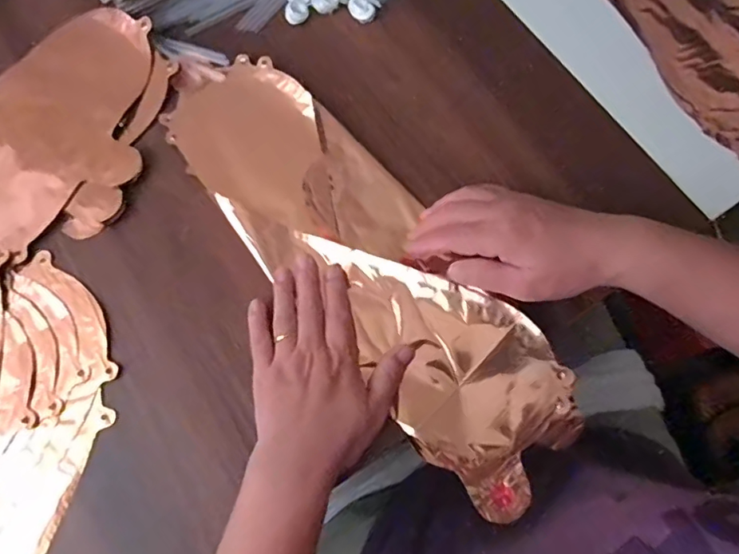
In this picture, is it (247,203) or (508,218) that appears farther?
(247,203)

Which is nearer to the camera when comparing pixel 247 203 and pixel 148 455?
pixel 148 455

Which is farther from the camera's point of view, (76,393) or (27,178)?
(27,178)

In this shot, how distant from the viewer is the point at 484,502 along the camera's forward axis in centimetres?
34.8

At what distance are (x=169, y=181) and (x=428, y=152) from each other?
22.2 centimetres

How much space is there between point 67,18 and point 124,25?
0.06 meters

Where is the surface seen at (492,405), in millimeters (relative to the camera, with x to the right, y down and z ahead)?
(90, 95, 363)

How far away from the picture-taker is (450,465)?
35.3cm

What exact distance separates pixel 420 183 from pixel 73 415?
32.2 cm

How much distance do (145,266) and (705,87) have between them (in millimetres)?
511

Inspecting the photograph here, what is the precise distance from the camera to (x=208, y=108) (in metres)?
0.45

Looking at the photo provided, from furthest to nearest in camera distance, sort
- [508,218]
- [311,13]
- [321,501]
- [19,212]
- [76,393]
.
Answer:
[311,13] > [19,212] > [76,393] > [508,218] > [321,501]

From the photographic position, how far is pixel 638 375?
0.62m

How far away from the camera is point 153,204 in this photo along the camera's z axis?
427 mm

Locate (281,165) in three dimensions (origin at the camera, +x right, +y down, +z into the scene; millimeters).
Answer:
(-73, -93, 428)

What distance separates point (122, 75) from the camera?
45.6cm

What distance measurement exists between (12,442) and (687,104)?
0.61 meters

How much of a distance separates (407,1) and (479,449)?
1.352 ft

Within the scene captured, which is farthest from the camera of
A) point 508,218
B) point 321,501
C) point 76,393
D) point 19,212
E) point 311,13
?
point 311,13

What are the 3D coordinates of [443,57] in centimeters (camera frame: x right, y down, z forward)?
(6.9, -20.3, 47.1)

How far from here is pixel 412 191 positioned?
42.8 cm

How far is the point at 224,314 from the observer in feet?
1.30

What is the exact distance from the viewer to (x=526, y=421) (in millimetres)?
359
